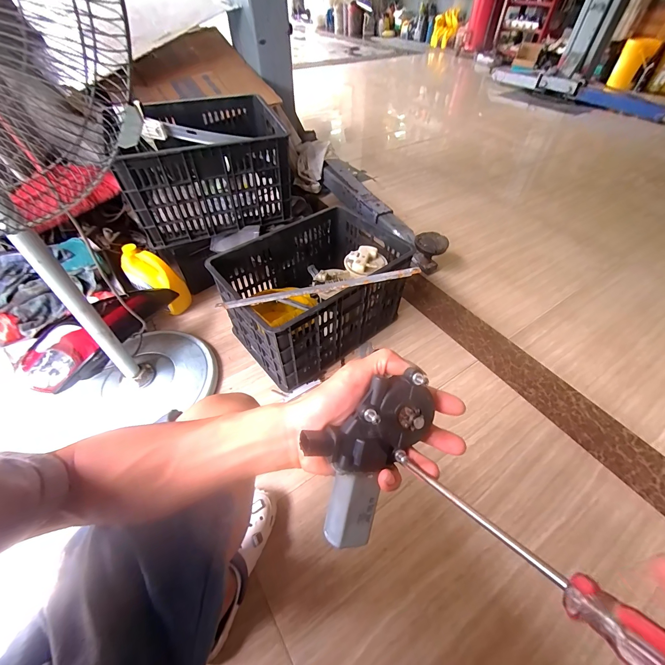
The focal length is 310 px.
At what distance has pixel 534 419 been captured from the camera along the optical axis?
816 millimetres

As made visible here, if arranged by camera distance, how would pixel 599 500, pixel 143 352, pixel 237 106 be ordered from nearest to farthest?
pixel 599 500
pixel 143 352
pixel 237 106

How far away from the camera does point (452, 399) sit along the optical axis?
27.2cm

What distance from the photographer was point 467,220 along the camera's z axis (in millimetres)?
1479

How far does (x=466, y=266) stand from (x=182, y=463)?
124.0 cm

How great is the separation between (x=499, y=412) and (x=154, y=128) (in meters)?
1.212

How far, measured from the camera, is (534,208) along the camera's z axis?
157.9cm

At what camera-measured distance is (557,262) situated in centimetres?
122.9

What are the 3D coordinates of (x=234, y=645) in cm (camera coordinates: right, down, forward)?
(-17.5, 55.7, 54.5)

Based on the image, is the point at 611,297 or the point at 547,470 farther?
the point at 611,297

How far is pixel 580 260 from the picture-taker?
123.9 centimetres

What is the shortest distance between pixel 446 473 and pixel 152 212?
103.4cm

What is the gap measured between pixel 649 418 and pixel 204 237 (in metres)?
1.362

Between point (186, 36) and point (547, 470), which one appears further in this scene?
point (186, 36)

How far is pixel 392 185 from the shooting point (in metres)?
1.724

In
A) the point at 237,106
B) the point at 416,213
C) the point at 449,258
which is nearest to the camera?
the point at 237,106

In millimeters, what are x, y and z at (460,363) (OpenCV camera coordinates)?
(388, 93, 931)

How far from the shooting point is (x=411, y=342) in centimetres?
98.2

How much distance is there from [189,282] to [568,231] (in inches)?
65.30

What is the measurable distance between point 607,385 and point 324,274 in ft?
2.828

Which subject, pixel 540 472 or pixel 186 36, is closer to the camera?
pixel 540 472

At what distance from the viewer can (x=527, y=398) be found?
863mm

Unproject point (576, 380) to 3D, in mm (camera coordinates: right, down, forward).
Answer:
(708, 139, 893)
